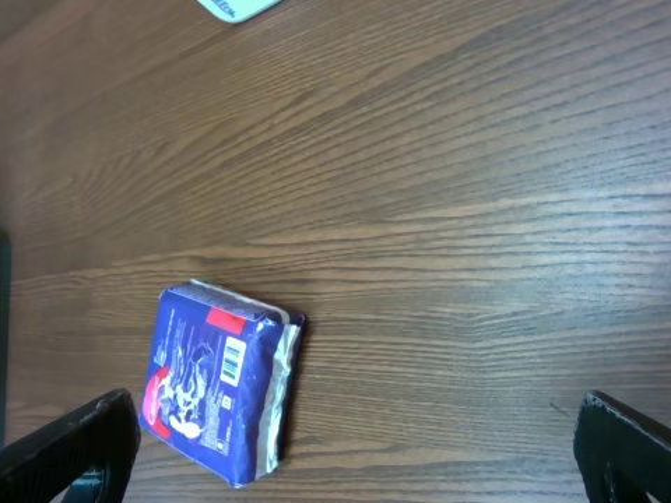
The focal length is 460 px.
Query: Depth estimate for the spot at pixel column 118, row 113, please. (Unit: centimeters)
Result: around 53 centimeters
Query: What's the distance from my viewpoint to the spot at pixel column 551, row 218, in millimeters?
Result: around 276 millimeters
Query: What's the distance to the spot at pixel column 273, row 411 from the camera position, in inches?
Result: around 14 inches
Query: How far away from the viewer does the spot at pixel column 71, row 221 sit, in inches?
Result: around 22 inches
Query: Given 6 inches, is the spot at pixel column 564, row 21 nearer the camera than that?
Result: no
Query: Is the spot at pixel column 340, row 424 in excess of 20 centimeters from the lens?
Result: yes
